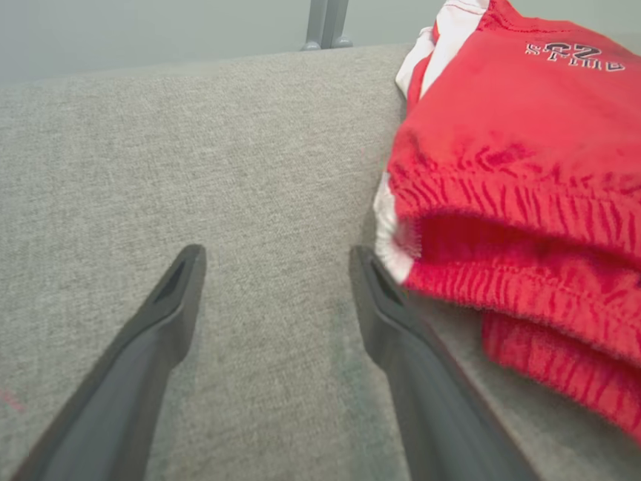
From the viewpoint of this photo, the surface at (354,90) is 221 mm away.
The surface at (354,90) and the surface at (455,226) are 141 mm apart.
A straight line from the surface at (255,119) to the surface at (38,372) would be 147 mm long.
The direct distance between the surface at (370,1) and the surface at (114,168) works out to 595 mm.
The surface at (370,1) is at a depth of 589 mm.
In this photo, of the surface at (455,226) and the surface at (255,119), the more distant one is the surface at (255,119).
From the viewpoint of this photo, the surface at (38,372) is 90 mm away.
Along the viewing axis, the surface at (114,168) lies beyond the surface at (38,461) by 98 mm.
